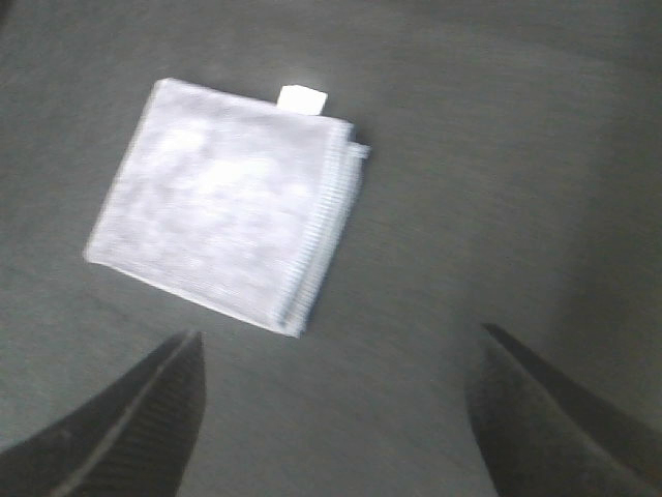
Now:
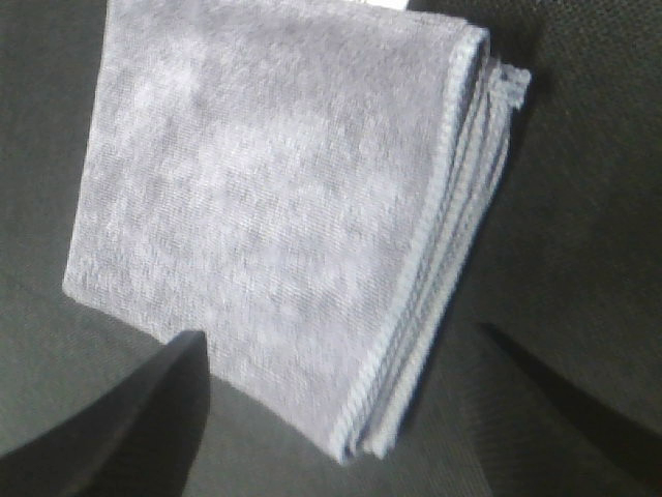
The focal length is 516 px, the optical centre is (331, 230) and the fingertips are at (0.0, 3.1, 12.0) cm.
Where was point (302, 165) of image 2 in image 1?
[260, 181]
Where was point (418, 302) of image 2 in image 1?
[316, 244]
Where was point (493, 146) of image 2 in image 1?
[353, 175]
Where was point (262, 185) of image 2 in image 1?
[237, 192]
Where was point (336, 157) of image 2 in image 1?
[279, 178]
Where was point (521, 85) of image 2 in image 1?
[367, 150]
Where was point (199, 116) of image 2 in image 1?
[203, 156]
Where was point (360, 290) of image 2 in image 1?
[288, 240]
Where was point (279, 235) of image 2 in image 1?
[245, 216]
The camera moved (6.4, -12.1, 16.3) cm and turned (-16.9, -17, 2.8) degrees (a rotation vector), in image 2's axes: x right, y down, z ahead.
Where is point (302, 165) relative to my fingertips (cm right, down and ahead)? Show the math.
In image 1: (260, 181)
Lens distortion: small
With the camera's turn undone = (260, 181) rotated by (16.9, 17, -2.8) degrees = (409, 17)
Disparity in y = 17 − 165 = -148 px
Pixels from centre = 17 − 230 = -213 px
Depth = (focal length × move down − pixels from centre × move ahead) / disparity = (516 × (-12.1) − (-213) × 16.3) / (-148) = (-6243.6 − (-3471.9)) / (-148) = -2771.7 / (-148) = 18.7 cm
Right of the camera = (x − centre x) × depth / focal length = (302 − 331) × 18.7 / 516 = -1.1 cm
Down from the camera = (y − centre y) × depth / focal length = (165 − 230) × 18.7 / 516 = -2.4 cm
Offset = (right, down, depth) − fingertips = (-1.1, -2.4, 18.7) − (0.0, 3.1, 12.0) = (-1.1, -5.5, 6.7) cm
Is that point where the fingertips would close? no
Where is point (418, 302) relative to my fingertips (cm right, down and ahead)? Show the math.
In image 1: (316, 244)
Lens distortion: small
With the camera's turn undone = (316, 244) rotated by (16.9, 17, -2.8) degrees = (473, 82)
Disparity in y = 82 − 302 = -220 px
Pixels from centre = 82 − 230 = -148 px
Depth = (focal length × move down − pixels from centre × move ahead) / disparity = (516 × (-12.1) − (-148) × 16.3) / (-220) = (-6243.6 − (-2412.4)) / (-220) = -3831.2 / (-220) = 17.4 cm
Right of the camera = (x − centre x) × depth / focal length = (418 − 331) × 17.4 / 516 = 2.9 cm
Down from the camera = (y − centre y) × depth / focal length = (302 − 230) × 17.4 / 516 = 2.4 cm
Offset = (right, down, depth) − fingertips = (2.9, 2.4, 17.4) − (0.0, 3.1, 12.0) = (2.9, -0.7, 5.4) cm
Is that point where the fingertips would close? no
